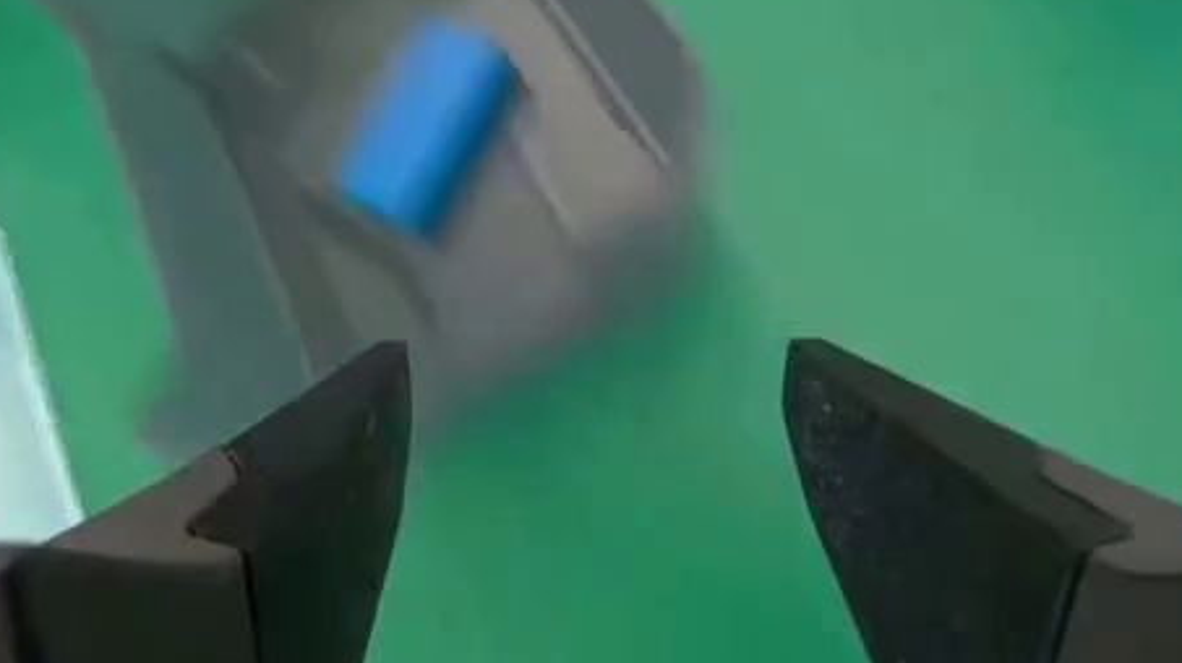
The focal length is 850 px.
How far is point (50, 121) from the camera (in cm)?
32.0
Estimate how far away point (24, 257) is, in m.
0.301
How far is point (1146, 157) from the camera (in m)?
0.201
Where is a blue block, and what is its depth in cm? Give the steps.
Position in the image: (426, 126)
Opposite edges: (380, 218), (481, 35)
Size in the image = √((481 − 380)² + (218 − 35)²) = 209 px
True size ≈ 6.1 cm
Depth = focal length × true size / size in the image = 850 × 6.1 / 209 = 24.8 cm
